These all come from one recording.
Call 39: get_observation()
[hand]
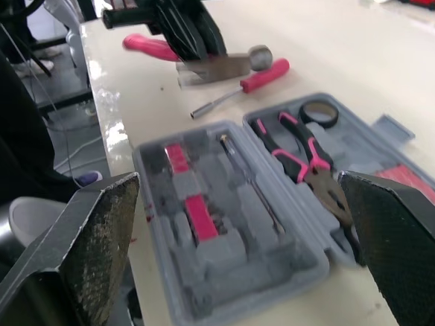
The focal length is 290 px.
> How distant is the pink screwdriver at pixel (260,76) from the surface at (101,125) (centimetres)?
around 22.6 cm
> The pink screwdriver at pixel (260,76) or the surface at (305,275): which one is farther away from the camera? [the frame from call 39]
the pink screwdriver at pixel (260,76)
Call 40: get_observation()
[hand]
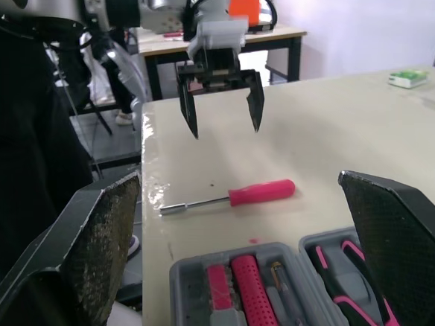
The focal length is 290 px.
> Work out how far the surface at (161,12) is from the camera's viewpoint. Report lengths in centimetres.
around 32.8 cm
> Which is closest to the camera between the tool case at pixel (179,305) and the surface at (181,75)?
the tool case at pixel (179,305)
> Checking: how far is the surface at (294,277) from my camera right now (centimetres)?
around 25.5 cm
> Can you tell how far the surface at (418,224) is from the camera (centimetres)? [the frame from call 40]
around 6.4 cm
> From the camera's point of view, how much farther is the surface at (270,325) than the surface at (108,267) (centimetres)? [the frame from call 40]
around 15.3 cm
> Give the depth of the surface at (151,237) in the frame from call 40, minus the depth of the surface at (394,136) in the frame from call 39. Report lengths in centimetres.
5.1 cm
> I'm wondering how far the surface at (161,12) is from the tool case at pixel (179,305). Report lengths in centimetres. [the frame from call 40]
around 30.6 cm
